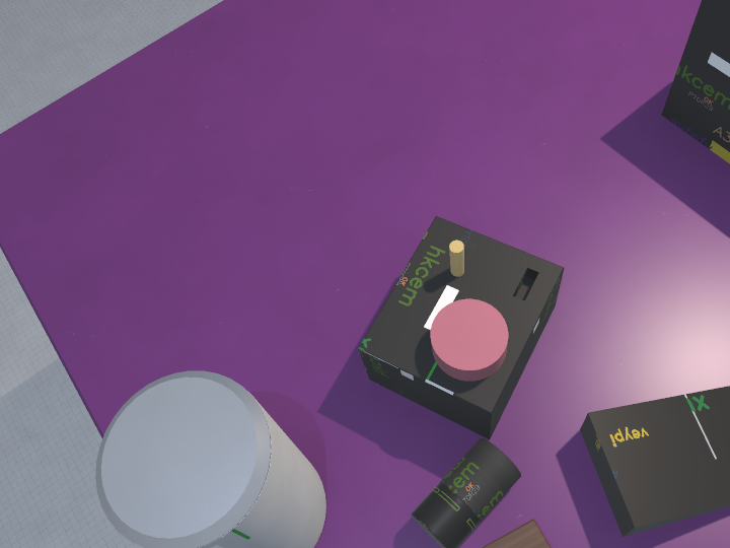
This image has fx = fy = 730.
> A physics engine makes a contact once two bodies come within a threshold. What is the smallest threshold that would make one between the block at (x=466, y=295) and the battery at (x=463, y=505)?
Approximately 0.5 cm.
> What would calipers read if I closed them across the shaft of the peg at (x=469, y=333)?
Approximately 3.5 cm.
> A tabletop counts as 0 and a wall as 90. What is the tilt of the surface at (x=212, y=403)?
Approximately 0°.
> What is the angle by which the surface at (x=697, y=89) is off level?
Approximately 90°.
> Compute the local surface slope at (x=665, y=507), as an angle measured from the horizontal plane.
Approximately 19°.
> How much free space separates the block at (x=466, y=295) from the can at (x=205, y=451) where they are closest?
Approximately 5.4 cm.
